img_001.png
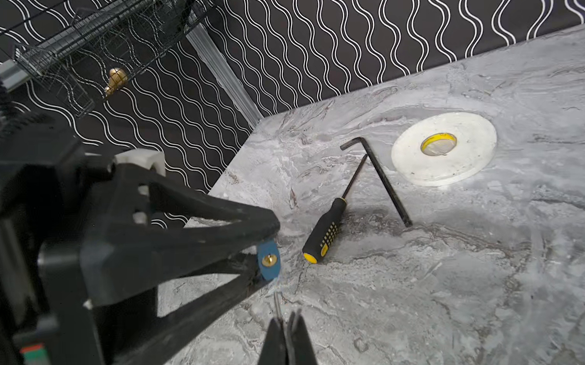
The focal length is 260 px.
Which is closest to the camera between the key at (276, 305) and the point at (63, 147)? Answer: The point at (63, 147)
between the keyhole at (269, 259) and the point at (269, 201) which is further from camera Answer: The point at (269, 201)
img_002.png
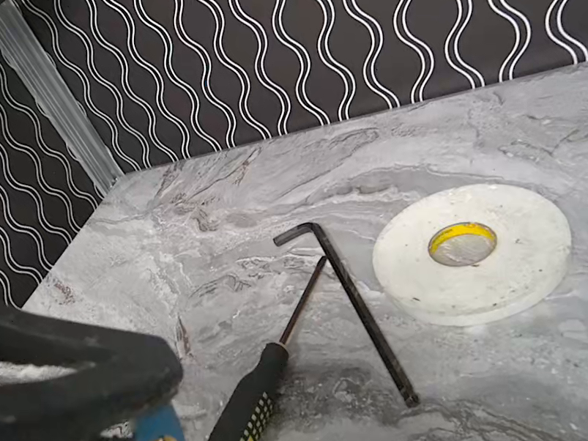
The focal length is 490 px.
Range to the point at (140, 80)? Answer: 68.3 centimeters
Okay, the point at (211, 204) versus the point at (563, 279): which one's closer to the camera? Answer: The point at (563, 279)
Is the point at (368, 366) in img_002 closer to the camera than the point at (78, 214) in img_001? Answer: No
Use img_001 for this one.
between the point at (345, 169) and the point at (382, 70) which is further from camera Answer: The point at (382, 70)
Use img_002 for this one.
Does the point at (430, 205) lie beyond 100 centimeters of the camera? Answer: No
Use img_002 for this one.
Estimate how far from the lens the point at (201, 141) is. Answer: 71.7 centimeters
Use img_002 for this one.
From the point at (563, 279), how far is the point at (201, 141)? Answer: 50.1 centimeters
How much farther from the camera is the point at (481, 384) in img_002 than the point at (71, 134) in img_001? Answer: 20.5 centimeters
